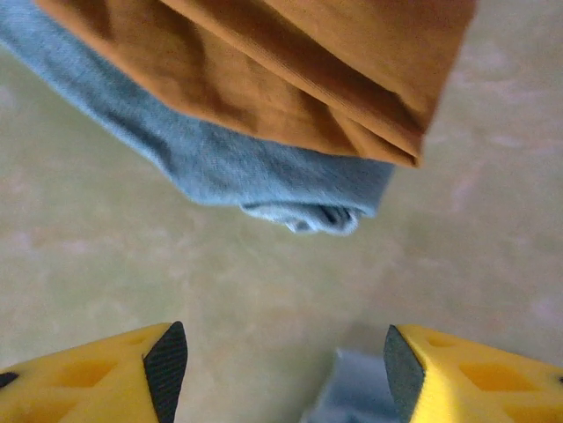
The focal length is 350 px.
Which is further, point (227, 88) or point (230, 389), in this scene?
point (230, 389)

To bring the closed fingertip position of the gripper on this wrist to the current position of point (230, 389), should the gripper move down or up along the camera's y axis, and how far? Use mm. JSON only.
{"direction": "down", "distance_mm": 65}

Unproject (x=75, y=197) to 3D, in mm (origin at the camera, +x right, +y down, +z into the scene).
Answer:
(-105, -7, 175)

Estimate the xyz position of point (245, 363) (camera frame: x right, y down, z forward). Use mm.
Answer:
(-19, 82, 186)

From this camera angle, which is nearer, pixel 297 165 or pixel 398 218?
pixel 297 165

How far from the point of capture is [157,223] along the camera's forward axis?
0.183 m

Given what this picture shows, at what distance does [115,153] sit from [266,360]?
5.41 inches

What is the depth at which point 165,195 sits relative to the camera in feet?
0.606

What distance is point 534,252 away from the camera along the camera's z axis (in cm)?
23.3

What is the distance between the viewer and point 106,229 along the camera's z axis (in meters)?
0.177

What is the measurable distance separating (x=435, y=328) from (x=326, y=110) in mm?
151

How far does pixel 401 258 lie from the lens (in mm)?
211

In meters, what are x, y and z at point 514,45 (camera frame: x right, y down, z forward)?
(0.167, -0.119, 0.245)

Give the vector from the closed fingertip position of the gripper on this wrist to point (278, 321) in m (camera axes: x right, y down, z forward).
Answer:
(-0.003, 0.031, 0.097)

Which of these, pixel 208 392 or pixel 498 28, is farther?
pixel 498 28

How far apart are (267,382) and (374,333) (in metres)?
0.068

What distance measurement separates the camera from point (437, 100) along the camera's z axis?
0.524 feet

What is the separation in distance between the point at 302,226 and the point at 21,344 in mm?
151

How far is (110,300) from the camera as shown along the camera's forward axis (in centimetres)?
17.5

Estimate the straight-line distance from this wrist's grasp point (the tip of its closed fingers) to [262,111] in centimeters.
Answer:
9.2

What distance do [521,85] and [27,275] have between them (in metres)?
0.328

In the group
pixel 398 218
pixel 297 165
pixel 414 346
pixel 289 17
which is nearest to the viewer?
pixel 414 346

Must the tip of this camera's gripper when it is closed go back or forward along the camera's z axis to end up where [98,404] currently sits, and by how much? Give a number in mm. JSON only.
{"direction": "back", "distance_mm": 40}

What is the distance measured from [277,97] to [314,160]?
33 millimetres

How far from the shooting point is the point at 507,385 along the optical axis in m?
0.067

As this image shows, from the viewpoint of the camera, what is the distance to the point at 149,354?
71 mm

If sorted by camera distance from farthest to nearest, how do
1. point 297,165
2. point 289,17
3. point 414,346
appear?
point 297,165 → point 289,17 → point 414,346
